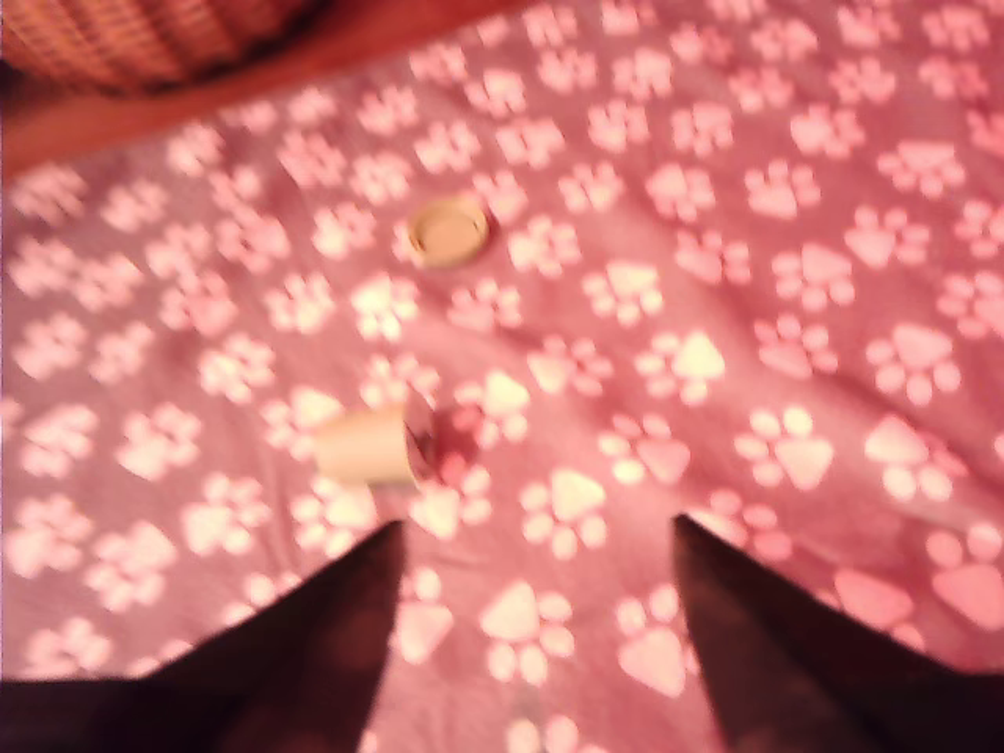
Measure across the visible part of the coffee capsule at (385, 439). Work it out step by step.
Physical span: about 4.4 cm
Opposite edges: (314, 439), (433, 439)
Apparent span = 433 - 314 = 119 px
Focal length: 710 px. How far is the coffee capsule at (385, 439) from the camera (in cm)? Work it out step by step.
Distance = focal length * physical span / apparent span = 710 * 4.4 / 119 = 26.3 cm
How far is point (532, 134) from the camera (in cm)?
36.4
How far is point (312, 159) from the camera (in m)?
0.374
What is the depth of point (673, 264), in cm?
30.3
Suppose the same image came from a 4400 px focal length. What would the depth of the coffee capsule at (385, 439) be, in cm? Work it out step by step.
Distance = focal length * physical span / apparent span = 4400 * 4.4 / 119 = 162.7 cm
